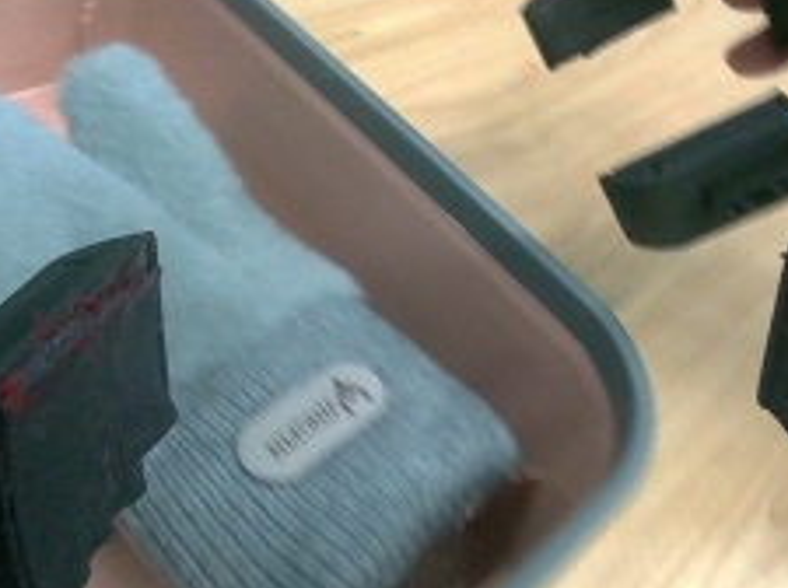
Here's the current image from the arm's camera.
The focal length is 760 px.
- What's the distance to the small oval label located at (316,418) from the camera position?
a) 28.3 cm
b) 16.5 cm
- b) 16.5 cm
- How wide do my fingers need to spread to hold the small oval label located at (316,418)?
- 1.7 cm
